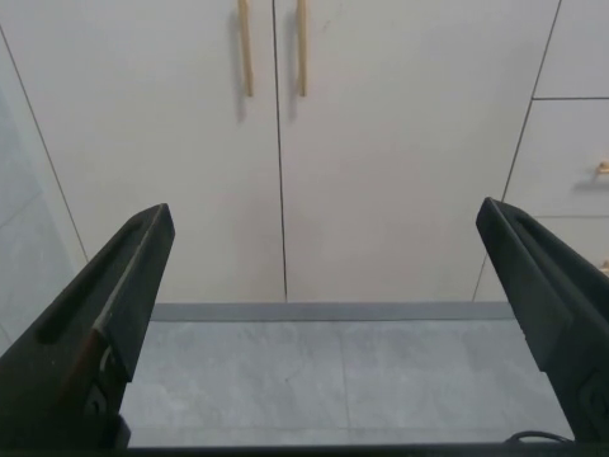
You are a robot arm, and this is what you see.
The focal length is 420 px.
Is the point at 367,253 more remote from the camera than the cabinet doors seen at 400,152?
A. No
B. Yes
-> B
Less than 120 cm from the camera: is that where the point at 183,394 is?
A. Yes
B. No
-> A
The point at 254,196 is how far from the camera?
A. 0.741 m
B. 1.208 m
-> A
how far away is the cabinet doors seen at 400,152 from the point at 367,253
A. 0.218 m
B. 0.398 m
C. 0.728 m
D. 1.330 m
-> A
